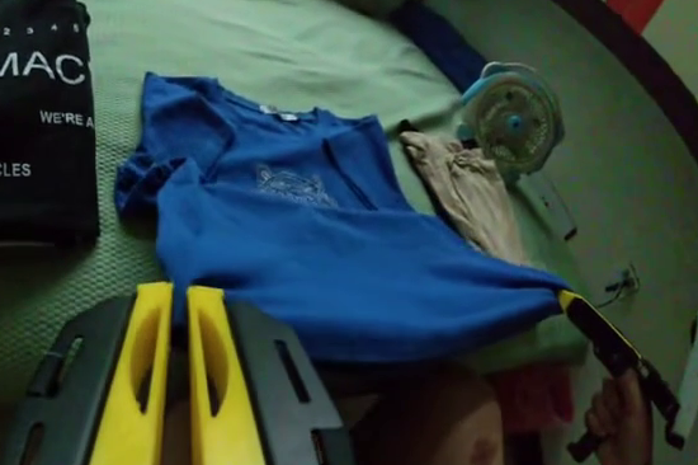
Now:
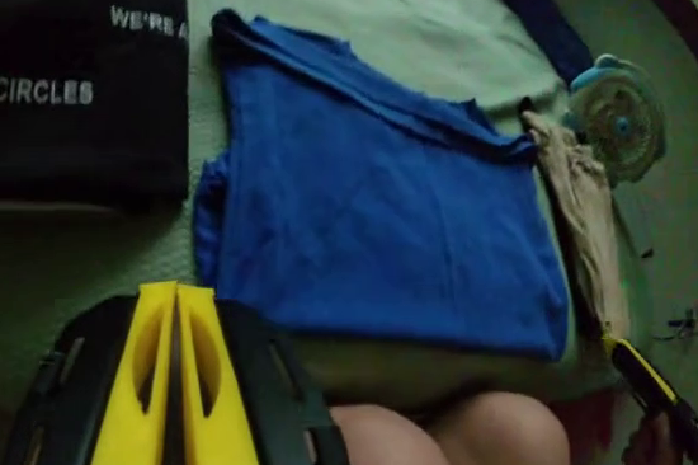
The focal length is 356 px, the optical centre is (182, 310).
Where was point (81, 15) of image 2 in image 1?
[20, 118]
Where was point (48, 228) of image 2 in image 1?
[5, 260]
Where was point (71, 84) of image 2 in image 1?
[16, 164]
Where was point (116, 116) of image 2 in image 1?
[46, 181]
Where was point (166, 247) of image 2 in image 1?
[86, 268]
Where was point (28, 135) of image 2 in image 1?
out of view
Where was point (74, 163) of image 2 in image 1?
[20, 213]
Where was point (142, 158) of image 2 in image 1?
[64, 208]
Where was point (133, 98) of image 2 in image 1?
[57, 170]
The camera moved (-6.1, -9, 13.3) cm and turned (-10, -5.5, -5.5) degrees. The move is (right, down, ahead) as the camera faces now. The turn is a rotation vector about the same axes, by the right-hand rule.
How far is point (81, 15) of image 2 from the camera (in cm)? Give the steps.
Match in image 1: (20, 118)
Lens distortion: too large to triangulate
Depth by eye ≈ 23.4 cm
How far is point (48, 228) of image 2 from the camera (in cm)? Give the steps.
Match in image 1: (5, 260)
Lens distortion: too large to triangulate
Depth by eye ≈ 31.6 cm
